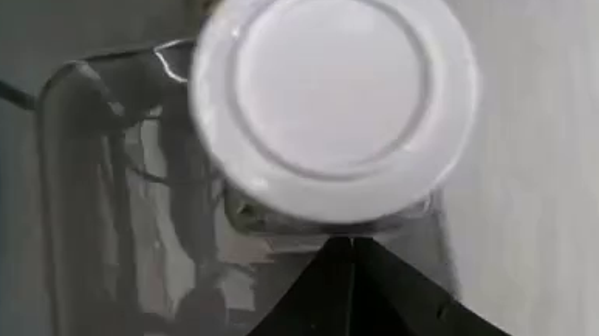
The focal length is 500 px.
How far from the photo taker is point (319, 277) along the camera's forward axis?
83mm

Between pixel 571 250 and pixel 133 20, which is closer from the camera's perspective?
pixel 571 250

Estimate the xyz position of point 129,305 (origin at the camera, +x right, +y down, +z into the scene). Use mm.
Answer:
(-60, 49, 178)

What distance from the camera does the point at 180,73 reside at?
0.193 meters

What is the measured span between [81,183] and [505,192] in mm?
156

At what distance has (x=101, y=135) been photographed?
0.625ft

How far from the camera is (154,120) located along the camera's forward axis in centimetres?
19.1

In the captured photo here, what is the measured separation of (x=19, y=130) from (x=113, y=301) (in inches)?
2.96

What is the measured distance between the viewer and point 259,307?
17.5 centimetres

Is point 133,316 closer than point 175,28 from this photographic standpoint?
Yes

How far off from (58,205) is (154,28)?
0.076 m

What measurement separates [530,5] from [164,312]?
18.0 centimetres

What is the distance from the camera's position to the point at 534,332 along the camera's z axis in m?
0.171

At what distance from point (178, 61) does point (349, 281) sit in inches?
5.46

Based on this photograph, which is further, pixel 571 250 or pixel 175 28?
pixel 175 28

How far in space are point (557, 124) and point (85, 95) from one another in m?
0.179

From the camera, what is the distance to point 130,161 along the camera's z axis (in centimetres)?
18.8

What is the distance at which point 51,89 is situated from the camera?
0.195 metres

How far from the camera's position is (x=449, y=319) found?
6.7 cm

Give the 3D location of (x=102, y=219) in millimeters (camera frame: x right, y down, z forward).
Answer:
(-72, 19, 184)

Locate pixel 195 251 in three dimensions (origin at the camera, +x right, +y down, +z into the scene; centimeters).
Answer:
(-3.7, 3.0, 18.0)
